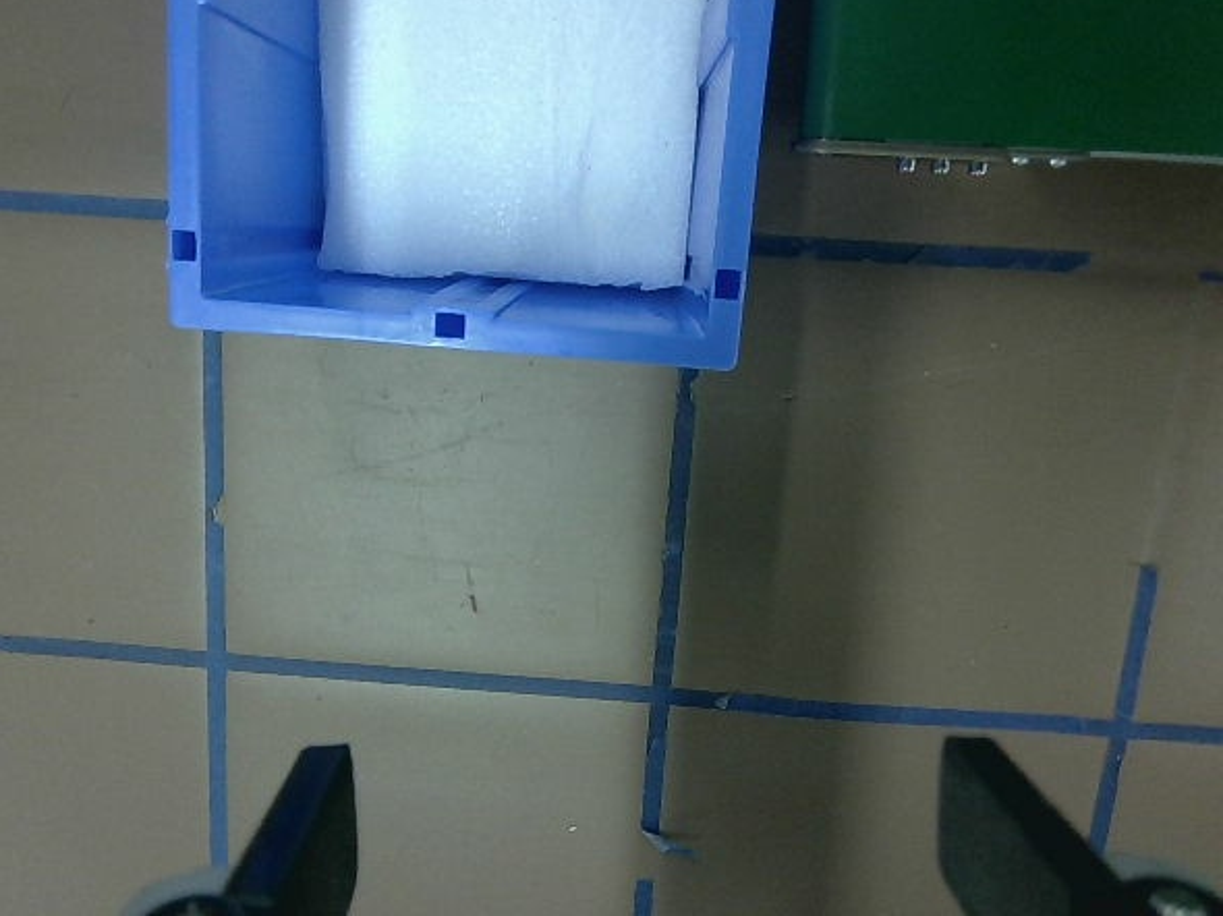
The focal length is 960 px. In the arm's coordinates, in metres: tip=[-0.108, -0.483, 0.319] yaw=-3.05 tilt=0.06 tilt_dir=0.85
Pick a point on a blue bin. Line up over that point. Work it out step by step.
Blue bin: at (243, 71)
Spot straight below the gripper: (624, 434)
Gap right in the picture: about -0.139 m
Gap up in the picture: about 0.157 m
Picture right, in the arm's axes = (cos(yaw), sin(yaw)) = (cos(-3.05), sin(-3.05)) = (-0.996, -0.091)
Picture up, in the arm's axes = (-sin(yaw), cos(yaw)) = (0.091, -0.996)
Move = gap right * picture right + gap up * picture up = -0.139 * (-0.996, -0.091) + 0.157 * (0.091, -0.996) = (0.153, -0.144) m
Goal = tip + move = (-0.108, -0.483) + (0.153, -0.144) = (0.045, -0.627) m
Length of the move = sqrt(0.153^2 + (-0.144)^2) = 0.210 m
Lined up to begin with (within 0.02 m)? 0.210 >= 0.02, so no
